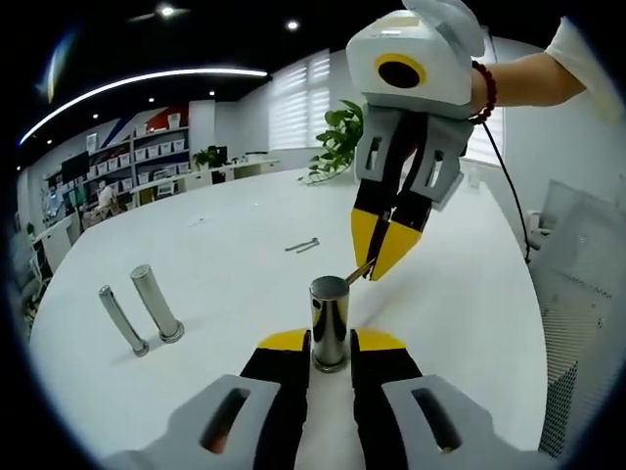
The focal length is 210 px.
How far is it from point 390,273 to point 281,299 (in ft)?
0.396

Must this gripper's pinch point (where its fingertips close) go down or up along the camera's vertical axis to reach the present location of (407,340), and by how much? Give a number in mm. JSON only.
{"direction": "down", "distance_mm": 18}

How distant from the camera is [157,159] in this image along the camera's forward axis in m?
3.370

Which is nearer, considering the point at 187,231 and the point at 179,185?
the point at 187,231

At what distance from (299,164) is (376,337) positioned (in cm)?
382.7

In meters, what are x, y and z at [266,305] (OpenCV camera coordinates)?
(-0.055, 0.060, 0.176)

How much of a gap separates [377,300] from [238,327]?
12.5 cm

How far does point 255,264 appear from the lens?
0.239 metres

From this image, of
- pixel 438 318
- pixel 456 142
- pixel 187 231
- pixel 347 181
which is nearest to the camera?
pixel 456 142

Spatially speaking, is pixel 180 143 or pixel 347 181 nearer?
pixel 347 181

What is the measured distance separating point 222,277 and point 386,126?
0.220m

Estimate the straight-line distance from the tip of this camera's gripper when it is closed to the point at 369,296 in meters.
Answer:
0.080

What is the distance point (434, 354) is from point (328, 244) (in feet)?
0.667

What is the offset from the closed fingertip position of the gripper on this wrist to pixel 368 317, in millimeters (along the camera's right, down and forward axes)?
(31, 7, 47)

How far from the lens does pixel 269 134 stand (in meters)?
4.011

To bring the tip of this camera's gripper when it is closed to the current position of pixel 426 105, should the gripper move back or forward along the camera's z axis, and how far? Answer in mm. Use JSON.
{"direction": "back", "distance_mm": 18}

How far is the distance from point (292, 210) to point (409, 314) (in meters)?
0.346

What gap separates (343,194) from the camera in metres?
0.587

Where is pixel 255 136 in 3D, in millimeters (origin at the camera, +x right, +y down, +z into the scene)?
(-1729, -2482, 4365)

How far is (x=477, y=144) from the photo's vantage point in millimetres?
1633

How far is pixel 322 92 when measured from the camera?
278.0cm

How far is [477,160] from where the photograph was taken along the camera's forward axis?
5.560 feet

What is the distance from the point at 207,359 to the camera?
11.4 cm

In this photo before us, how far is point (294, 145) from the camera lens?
11.710 feet

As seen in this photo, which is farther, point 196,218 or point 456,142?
point 196,218

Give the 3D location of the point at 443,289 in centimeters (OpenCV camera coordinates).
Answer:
(12.2, 5.2, 18.8)

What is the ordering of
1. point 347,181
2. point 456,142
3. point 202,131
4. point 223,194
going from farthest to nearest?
point 202,131, point 347,181, point 223,194, point 456,142
